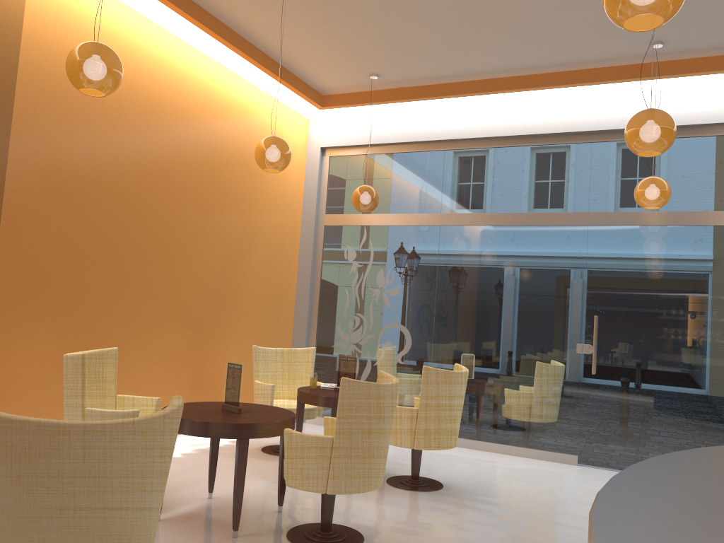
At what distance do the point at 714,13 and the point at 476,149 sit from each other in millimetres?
2748

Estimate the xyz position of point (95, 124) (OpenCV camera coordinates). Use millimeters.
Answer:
(-2167, -1194, 5104)

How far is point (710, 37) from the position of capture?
215 inches

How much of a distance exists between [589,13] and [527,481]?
4.07 m

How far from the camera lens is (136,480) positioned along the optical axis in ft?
6.71

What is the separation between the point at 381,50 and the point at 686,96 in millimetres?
3091

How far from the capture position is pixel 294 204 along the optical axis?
7.90m

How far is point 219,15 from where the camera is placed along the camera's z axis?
18.7 ft

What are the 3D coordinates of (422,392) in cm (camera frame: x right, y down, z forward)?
(48, 96, 496)

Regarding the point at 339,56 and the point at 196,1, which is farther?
the point at 339,56

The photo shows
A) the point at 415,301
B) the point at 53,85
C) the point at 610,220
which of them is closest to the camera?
the point at 53,85

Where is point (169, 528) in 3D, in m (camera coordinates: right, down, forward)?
(-1.17, 1.57, 3.82)

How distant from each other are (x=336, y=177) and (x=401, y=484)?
13.6ft

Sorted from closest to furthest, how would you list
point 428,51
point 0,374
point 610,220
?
point 0,374
point 428,51
point 610,220

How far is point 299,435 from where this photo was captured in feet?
11.8

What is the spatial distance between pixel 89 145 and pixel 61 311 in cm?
135

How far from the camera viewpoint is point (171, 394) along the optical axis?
600cm

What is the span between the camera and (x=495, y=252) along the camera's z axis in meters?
7.03

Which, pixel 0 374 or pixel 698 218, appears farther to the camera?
pixel 698 218

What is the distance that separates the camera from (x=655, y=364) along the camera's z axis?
6243mm

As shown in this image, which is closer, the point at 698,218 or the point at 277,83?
the point at 698,218

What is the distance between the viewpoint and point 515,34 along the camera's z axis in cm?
565

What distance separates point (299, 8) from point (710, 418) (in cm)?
538
